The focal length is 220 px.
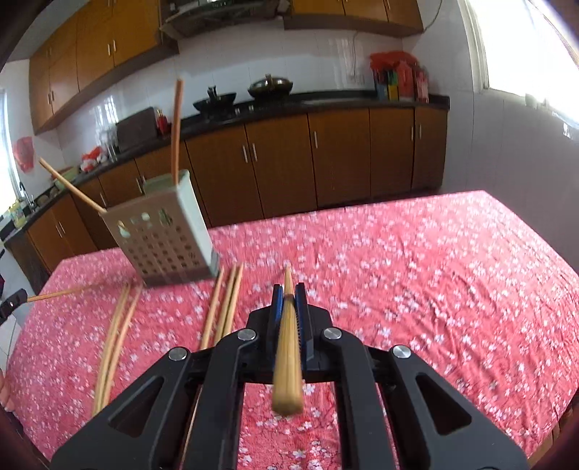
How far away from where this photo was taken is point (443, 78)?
113.7cm

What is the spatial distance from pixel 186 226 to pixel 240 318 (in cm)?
12.9

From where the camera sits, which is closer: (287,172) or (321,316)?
(321,316)

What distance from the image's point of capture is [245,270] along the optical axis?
31.3 centimetres

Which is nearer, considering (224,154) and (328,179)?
(224,154)

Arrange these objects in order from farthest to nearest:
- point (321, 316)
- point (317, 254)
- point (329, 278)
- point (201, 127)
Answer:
point (201, 127)
point (317, 254)
point (329, 278)
point (321, 316)

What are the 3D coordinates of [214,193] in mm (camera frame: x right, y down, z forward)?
(-492, -272, 1408)

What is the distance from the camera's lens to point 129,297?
0.937ft

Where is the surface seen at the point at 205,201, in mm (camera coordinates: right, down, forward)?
(-564, -224, 1429)

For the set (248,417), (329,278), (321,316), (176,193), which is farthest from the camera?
(329,278)

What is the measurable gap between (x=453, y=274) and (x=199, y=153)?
1.384 meters

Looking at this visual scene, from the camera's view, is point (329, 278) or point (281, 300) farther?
point (329, 278)

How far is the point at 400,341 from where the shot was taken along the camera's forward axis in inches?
7.48

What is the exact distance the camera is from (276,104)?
1360mm

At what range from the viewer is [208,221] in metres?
1.508

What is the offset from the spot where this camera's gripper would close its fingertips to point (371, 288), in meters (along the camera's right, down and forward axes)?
(0.100, 0.029, 0.128)

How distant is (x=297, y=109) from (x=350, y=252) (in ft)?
3.847

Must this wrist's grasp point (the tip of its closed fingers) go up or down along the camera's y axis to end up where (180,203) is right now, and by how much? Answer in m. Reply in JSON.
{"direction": "up", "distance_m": 0.072}

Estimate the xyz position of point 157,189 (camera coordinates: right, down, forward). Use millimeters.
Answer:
(-184, -64, 270)

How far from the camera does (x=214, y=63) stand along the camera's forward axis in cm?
135.0

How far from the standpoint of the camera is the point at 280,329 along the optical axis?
8.2cm

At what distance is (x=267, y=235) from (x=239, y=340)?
30.9cm

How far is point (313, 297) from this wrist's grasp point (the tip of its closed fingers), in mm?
139

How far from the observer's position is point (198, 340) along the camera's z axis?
0.222m

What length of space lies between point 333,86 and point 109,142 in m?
2.063

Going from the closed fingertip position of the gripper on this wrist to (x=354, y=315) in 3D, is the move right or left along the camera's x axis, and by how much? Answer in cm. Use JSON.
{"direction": "right", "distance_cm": 7.1}

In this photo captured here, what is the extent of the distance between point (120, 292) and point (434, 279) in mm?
485
